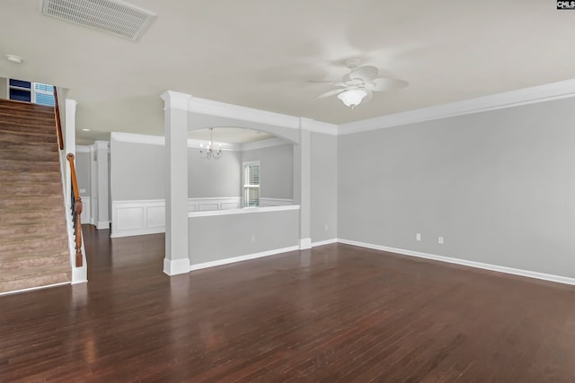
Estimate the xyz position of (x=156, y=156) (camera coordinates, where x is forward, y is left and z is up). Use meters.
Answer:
(8.41, 3.62, 0.97)

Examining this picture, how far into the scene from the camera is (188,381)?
2070 millimetres

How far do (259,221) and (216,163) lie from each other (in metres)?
4.46

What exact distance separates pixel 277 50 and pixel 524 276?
462 centimetres

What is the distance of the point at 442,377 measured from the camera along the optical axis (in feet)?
6.99

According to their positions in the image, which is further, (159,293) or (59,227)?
(59,227)

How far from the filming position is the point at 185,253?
4625 mm

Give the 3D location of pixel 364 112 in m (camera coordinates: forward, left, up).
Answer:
(5.57, -1.41, 1.45)

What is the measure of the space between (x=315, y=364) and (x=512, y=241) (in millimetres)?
3903

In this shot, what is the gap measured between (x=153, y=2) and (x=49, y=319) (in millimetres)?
3073

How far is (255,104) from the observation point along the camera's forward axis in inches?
197

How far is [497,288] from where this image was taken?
3.92 meters

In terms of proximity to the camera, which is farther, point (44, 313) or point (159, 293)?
point (159, 293)

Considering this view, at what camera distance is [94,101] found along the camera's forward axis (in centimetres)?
477

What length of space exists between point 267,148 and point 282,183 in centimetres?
125

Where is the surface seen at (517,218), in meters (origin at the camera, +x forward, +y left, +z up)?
(4.46, -3.39, -0.40)

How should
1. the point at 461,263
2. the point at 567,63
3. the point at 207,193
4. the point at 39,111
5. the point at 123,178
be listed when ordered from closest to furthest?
the point at 567,63
the point at 461,263
the point at 39,111
the point at 123,178
the point at 207,193

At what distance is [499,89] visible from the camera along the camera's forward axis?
14.0 feet

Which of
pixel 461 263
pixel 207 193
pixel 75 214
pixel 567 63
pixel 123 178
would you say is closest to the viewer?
pixel 567 63

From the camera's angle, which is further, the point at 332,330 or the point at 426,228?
the point at 426,228

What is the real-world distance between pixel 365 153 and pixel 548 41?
3694 millimetres

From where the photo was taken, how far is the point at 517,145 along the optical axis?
4.45 m

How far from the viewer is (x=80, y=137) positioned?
8.14 m
